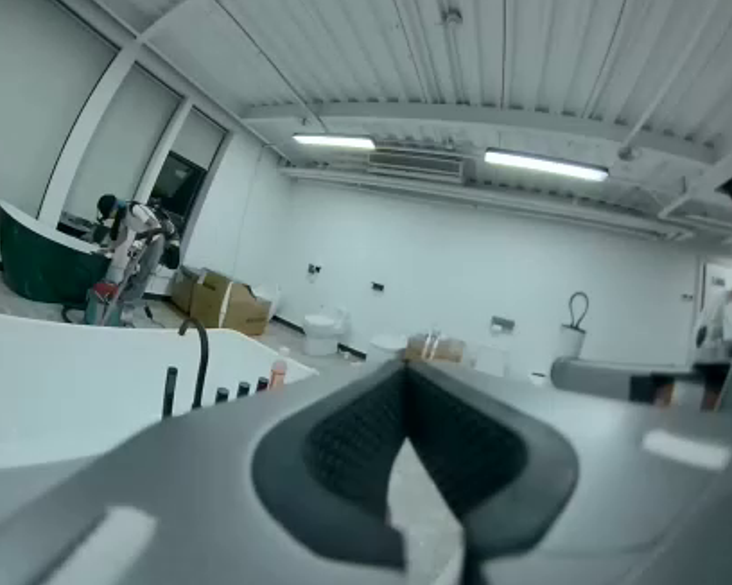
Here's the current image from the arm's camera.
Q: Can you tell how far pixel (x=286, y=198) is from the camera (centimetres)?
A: It's roughly 434.3 cm from the lens.
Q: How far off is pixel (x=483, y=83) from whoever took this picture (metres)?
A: 1.559 m from the camera.
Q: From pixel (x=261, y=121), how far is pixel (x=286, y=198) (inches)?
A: Just about 63.5 in.
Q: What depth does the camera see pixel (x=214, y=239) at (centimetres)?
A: That's 349.3 cm.
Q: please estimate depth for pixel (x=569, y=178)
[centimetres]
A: Roughly 237.3 cm.
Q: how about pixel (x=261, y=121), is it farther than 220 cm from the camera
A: yes
